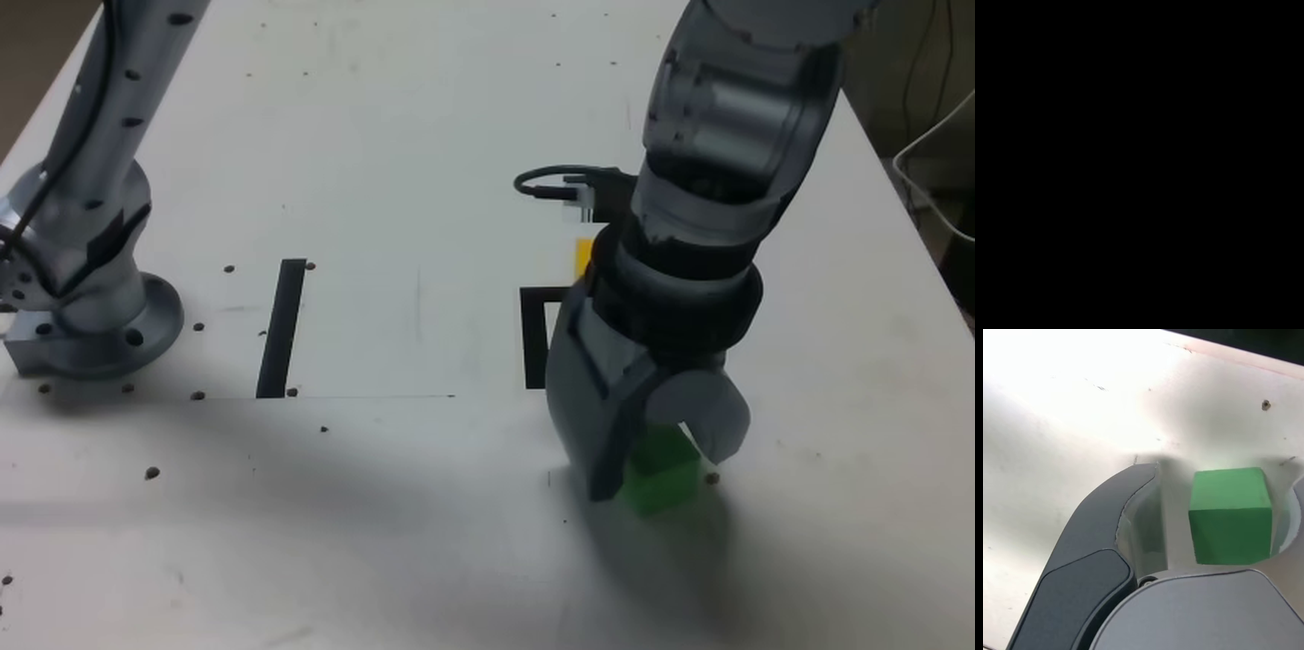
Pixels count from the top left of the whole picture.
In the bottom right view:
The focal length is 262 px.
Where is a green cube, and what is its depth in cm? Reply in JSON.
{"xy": [1230, 513], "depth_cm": 12.8}
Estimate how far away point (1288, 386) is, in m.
0.127
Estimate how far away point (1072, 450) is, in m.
0.172
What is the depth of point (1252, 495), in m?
0.132
